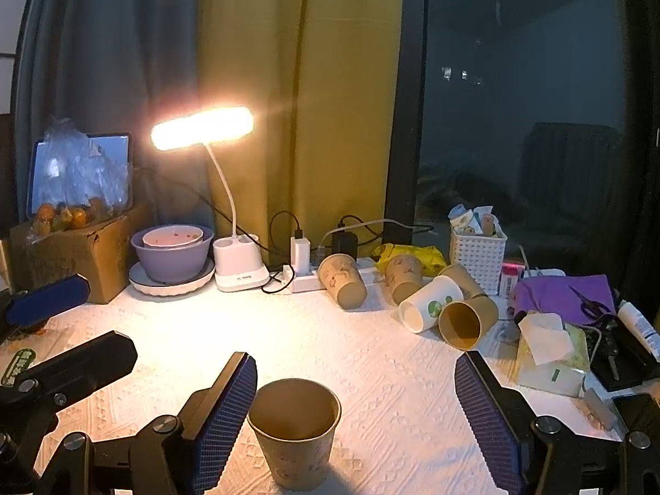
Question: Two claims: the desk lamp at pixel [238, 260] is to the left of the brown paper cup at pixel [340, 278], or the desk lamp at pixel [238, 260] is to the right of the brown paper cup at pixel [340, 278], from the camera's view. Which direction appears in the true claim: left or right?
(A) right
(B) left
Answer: B

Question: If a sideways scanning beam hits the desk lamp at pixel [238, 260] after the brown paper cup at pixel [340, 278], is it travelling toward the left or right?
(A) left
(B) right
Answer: A

